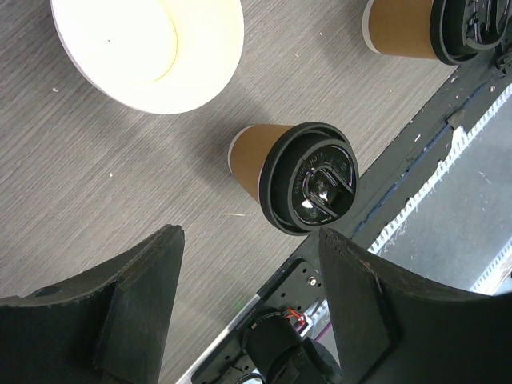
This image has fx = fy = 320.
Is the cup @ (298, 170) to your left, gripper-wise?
No.
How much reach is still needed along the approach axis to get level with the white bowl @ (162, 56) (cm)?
14.5 centimeters.
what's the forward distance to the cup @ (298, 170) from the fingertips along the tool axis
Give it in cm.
6.8 centimeters.
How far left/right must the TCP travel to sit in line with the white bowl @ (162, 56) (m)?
Left: 0.065 meters.
